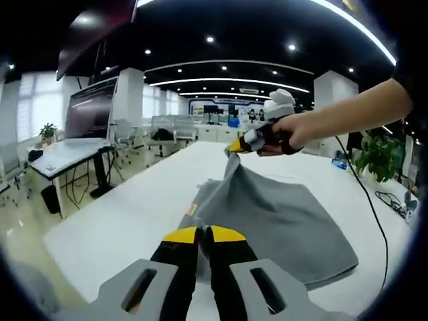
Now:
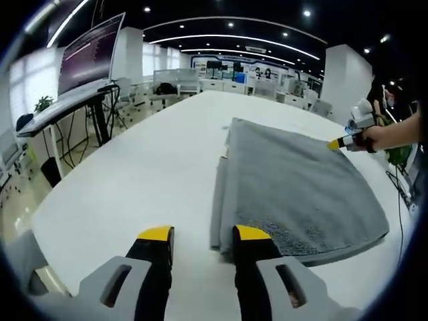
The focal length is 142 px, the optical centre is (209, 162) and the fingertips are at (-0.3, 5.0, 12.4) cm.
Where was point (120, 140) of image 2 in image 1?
[119, 191]
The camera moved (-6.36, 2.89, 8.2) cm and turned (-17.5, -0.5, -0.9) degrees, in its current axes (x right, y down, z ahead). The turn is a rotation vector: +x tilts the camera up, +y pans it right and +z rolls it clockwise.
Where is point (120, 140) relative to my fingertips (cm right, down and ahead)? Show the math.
Match in image 1: (119, 191)
Lens distortion: too large to triangulate
Depth ≈ 26.9 cm
Right of the camera ≈ -19.8 cm
Down from the camera ≈ -5.0 cm
Offset = (right, down, depth) − fingertips = (-19.8, -5.0, 26.9) − (-0.3, 5.0, 12.4) = (-19.5, -10.0, 14.5) cm
Would the fingertips close on that exact spot? no
